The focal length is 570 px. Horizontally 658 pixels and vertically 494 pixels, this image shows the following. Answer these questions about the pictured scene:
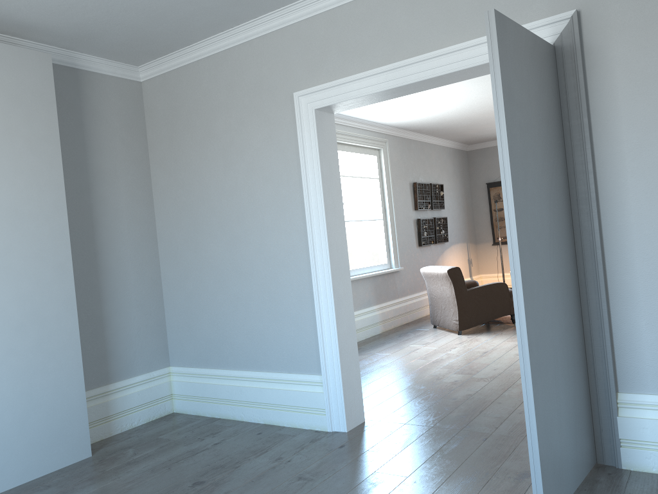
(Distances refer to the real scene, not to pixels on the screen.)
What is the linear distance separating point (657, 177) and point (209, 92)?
2949 mm

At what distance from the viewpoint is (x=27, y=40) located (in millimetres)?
3750

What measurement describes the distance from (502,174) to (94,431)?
129 inches

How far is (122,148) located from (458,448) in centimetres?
321

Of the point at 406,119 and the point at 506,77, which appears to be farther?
the point at 406,119

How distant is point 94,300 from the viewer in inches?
161

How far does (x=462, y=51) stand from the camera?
10.0ft

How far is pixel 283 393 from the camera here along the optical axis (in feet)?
12.7

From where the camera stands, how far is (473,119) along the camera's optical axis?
806cm

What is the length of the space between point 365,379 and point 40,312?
2.66 m

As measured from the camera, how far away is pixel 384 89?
3342 millimetres

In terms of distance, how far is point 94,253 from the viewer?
13.5 feet

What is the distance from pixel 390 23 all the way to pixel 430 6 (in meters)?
0.26

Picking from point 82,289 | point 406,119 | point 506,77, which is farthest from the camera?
point 406,119

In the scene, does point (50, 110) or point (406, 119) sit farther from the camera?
point (406, 119)

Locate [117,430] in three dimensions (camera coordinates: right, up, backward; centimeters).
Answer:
(-152, -135, -410)

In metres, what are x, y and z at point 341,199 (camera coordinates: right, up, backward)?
(0.08, 0.29, -3.81)

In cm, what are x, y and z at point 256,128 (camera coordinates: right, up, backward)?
(-50, 79, -393)

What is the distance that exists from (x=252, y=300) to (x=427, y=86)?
6.15 feet

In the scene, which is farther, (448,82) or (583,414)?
(448,82)

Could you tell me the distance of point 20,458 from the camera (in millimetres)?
3306

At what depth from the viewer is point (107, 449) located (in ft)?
12.3

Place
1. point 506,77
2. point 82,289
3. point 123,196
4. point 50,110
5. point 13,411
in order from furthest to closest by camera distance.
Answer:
1. point 123,196
2. point 82,289
3. point 50,110
4. point 13,411
5. point 506,77
